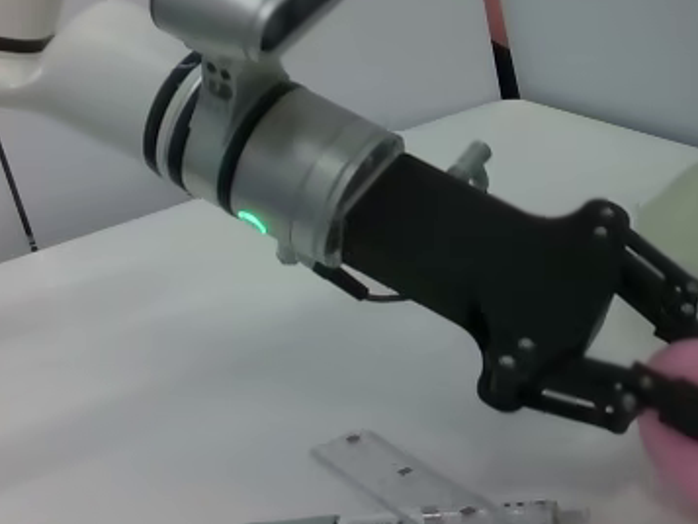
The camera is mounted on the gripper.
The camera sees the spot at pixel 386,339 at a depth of 0.625 m.
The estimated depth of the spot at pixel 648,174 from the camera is 0.766 m.
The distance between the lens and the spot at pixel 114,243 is 0.879 m.
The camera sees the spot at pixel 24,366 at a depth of 0.703 m.
